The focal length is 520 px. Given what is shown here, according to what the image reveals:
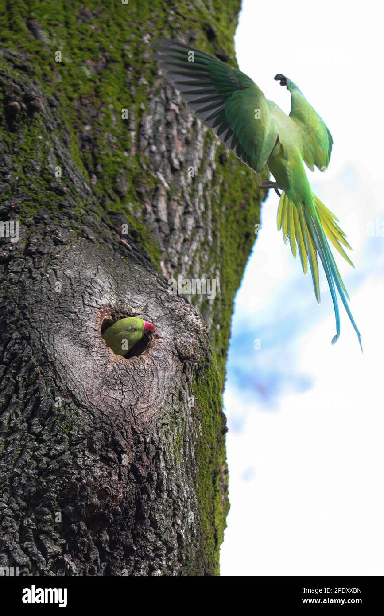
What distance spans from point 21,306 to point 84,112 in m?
1.80

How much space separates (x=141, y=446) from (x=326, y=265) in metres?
1.41

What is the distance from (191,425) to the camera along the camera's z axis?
8.32ft

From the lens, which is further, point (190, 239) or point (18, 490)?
point (190, 239)

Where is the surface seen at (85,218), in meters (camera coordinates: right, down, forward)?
(-0.60, -0.51, 2.96)

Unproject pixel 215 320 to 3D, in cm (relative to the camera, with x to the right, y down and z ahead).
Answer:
(17, 9, 374)

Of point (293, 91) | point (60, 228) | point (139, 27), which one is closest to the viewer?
point (60, 228)

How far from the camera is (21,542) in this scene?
6.61 feet

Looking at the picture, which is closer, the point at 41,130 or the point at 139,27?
the point at 41,130

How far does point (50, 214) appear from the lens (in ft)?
9.44

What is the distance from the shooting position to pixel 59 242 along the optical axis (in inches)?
108

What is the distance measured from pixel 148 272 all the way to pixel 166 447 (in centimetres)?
103

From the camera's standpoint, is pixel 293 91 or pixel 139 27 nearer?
pixel 293 91

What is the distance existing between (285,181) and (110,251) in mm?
1160

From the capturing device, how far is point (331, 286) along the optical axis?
9.19ft

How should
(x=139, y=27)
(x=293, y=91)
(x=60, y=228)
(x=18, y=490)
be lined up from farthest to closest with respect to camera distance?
1. (x=139, y=27)
2. (x=293, y=91)
3. (x=60, y=228)
4. (x=18, y=490)

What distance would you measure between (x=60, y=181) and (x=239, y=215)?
1684 mm

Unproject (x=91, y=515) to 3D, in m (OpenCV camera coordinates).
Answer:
(-0.41, 0.84, 2.12)

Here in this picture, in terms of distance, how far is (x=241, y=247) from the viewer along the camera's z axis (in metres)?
4.34

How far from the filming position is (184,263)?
3.58 metres

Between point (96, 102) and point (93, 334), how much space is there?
2.01 meters

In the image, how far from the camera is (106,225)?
3.05 meters

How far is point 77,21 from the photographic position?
153 inches
